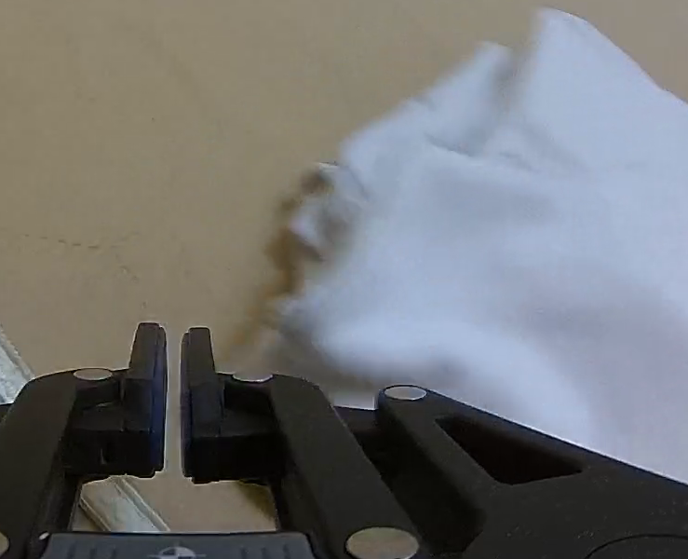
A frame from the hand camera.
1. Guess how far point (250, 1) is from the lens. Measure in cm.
approx. 30.6 cm
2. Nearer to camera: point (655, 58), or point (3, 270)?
point (3, 270)
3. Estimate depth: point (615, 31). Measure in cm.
approx. 44.1 cm
